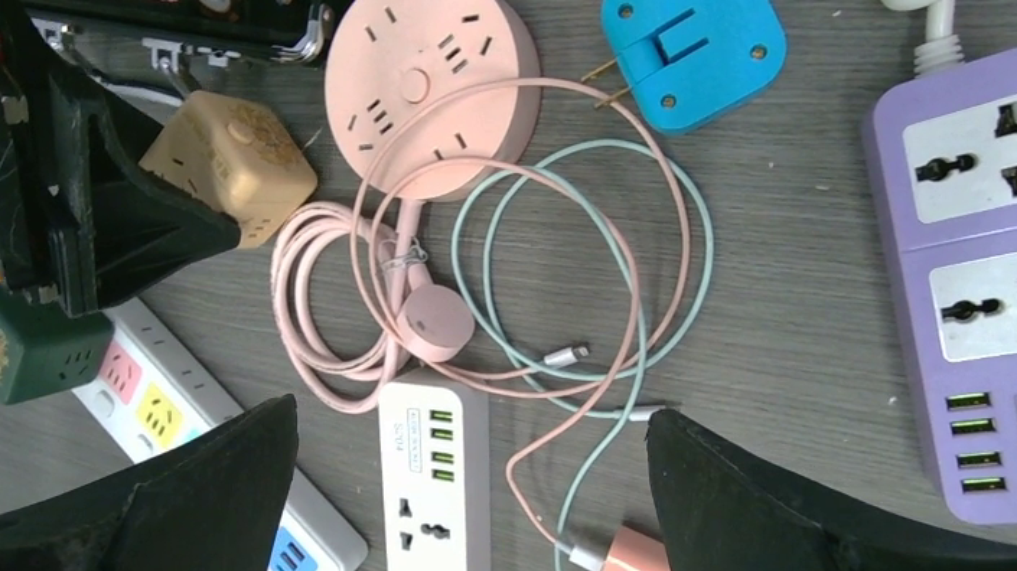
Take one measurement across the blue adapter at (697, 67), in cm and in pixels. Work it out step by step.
Physical size ≈ 7.3 cm
Edges: (605, 67), (782, 67)
Size in pixels = 782 − 605 = 177 px
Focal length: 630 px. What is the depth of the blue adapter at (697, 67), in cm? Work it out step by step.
Distance from the camera = focal length × physical size ÷ size in pixels = 630 × 7.3 ÷ 177 = 26.0 cm
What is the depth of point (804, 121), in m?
0.246
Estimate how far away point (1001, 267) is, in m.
0.205
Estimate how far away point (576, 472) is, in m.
0.317
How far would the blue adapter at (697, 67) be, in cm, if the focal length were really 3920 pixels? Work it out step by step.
Distance from the camera = focal length × physical size ÷ size in pixels = 3920 × 7.3 ÷ 177 = 161.7 cm
